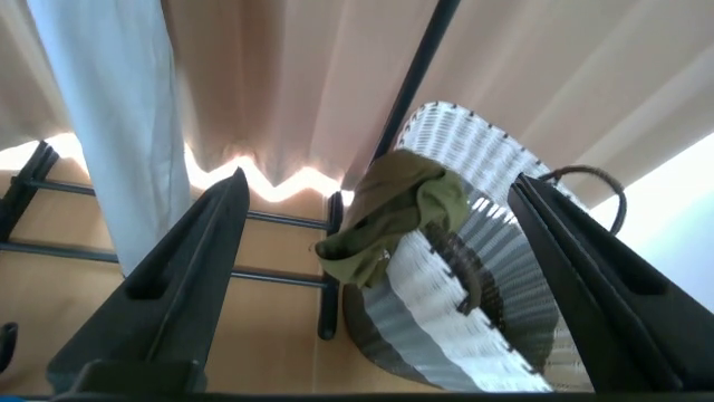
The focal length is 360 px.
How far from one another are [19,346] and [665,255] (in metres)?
1.396

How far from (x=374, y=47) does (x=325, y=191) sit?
0.425 m

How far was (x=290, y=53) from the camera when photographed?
66.5 cm

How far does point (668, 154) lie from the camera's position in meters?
0.879

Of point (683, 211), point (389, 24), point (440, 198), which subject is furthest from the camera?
point (683, 211)

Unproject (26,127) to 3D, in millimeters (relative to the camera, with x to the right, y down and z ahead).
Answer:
(-704, -162, 753)

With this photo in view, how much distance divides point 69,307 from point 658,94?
4.132ft

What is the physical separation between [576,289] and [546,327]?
638 millimetres

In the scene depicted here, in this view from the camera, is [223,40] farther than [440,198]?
Yes

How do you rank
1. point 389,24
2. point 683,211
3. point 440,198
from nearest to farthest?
point 440,198
point 389,24
point 683,211

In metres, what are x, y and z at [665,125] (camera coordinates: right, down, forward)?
(0.697, -0.177, 0.807)

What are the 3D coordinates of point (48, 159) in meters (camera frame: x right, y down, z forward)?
(-0.705, -0.103, 0.809)

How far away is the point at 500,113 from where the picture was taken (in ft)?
2.649

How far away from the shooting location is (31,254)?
0.712 m

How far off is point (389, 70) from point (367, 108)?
10.7 centimetres

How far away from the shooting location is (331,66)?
693 millimetres

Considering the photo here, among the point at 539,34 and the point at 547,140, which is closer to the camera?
the point at 539,34

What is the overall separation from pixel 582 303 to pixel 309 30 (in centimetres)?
63.1

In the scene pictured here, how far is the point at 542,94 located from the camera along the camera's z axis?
77.0cm

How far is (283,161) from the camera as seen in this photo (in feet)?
3.034

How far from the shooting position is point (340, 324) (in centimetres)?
83.6

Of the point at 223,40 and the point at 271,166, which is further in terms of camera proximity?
the point at 271,166

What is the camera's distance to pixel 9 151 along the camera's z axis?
80.0cm
